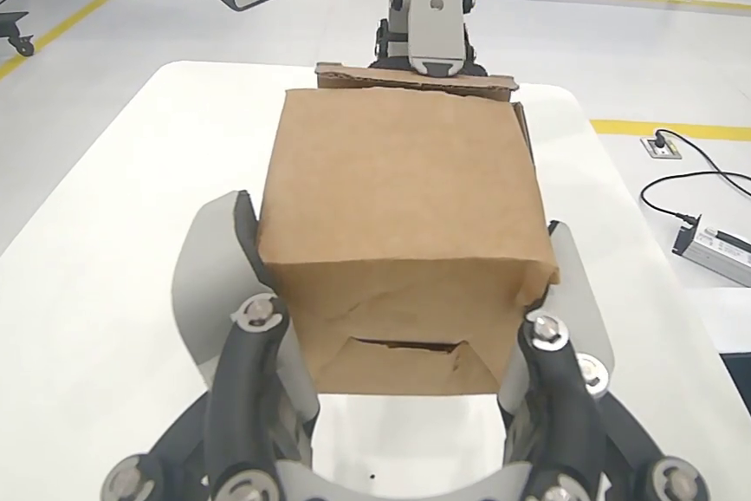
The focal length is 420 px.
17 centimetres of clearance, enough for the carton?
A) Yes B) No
A
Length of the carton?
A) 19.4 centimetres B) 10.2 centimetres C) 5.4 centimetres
B
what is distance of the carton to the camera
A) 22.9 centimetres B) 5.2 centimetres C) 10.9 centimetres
C
